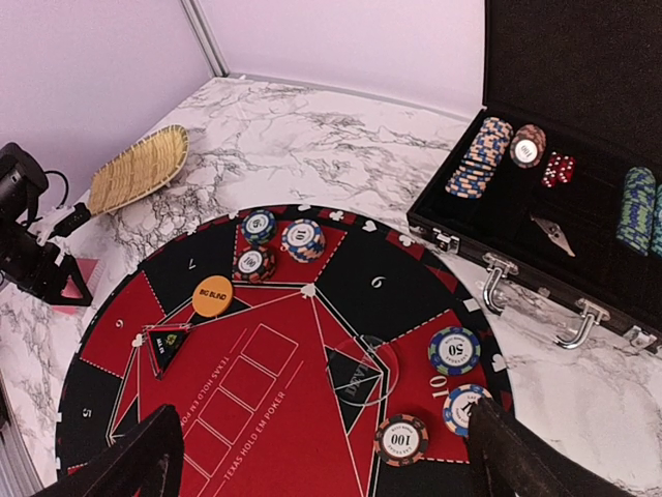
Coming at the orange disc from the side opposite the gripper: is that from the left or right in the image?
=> Left
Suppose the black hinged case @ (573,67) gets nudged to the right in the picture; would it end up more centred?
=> No
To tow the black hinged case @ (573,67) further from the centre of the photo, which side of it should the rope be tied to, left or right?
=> Right
